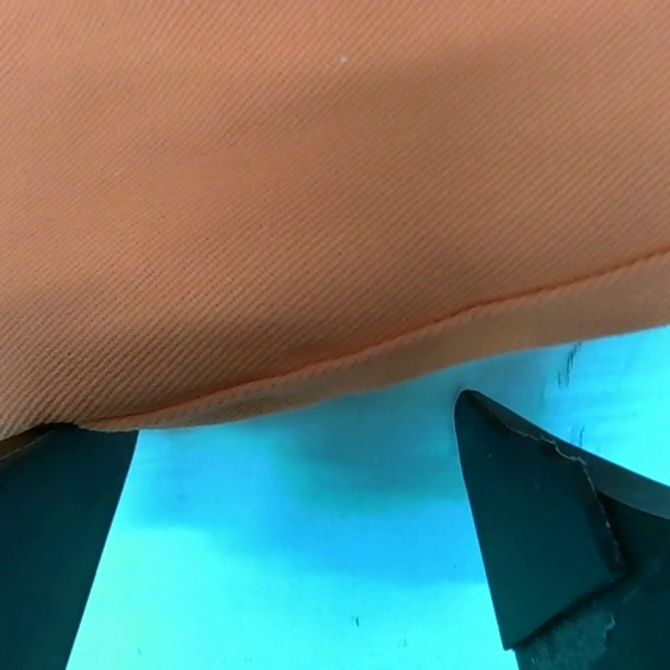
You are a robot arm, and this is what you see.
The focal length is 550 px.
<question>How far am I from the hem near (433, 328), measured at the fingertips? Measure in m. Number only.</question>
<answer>0.050</answer>
